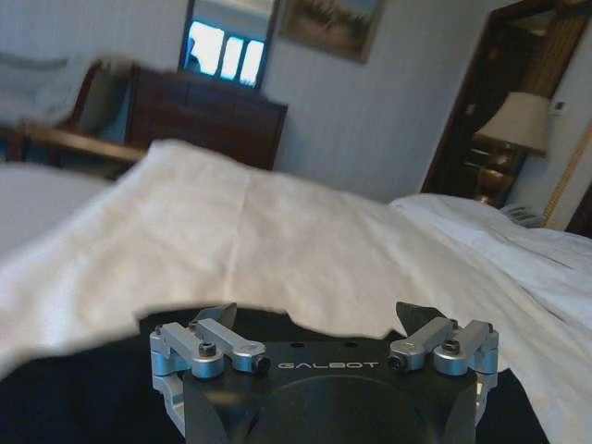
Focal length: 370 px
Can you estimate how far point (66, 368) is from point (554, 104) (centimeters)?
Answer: Approx. 282.1 centimeters.
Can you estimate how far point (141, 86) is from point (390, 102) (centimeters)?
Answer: Approx. 210.9 centimeters.
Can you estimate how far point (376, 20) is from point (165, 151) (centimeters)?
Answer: Approx. 260.0 centimeters.
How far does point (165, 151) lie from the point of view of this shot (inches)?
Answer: Approx. 50.7 inches.
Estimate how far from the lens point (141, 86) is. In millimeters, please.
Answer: Approx. 2607 millimeters.
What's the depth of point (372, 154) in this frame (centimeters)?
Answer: Approx. 349.0 centimeters.
